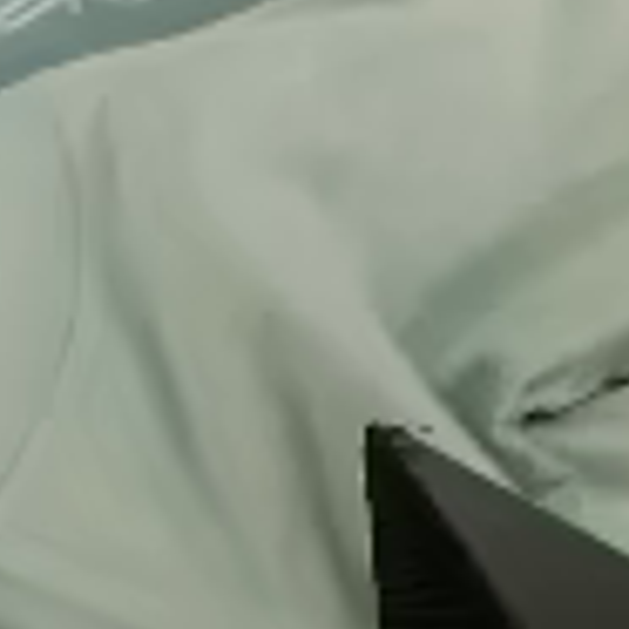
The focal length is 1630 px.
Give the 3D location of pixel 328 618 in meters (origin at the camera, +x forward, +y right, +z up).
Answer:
(0.454, 0.003, -0.083)

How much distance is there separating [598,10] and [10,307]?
18.8cm

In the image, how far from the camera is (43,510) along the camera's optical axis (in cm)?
42.6

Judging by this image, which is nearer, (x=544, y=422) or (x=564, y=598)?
(x=564, y=598)

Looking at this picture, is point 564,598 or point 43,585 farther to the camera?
point 43,585

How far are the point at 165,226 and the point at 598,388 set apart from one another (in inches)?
5.33

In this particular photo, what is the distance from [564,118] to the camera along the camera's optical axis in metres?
0.470

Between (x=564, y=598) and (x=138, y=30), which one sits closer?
(x=564, y=598)

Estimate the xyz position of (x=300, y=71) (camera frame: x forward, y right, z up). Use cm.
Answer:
(44.2, -0.4, 6.6)

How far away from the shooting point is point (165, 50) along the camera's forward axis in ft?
1.406

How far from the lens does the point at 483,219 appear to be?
0.464m

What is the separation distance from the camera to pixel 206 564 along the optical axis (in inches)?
17.34

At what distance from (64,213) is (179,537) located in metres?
0.092

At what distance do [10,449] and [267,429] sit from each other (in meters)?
0.070

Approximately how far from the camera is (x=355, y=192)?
0.450 m

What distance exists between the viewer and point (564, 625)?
3.62 inches

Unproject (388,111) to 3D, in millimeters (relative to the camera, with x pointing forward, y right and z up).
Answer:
(451, 20, 56)

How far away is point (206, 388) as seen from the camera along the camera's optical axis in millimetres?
438

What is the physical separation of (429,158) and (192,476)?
110 millimetres

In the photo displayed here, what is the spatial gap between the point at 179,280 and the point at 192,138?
0.125ft

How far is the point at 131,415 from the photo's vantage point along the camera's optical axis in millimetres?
432
